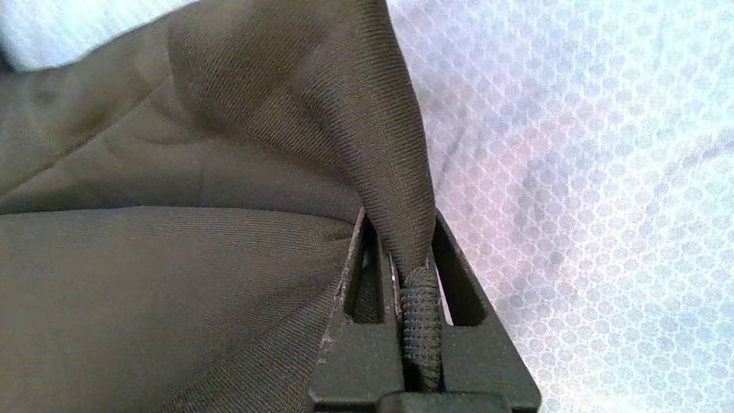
garment position in the image	[172, 258]
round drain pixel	not visible
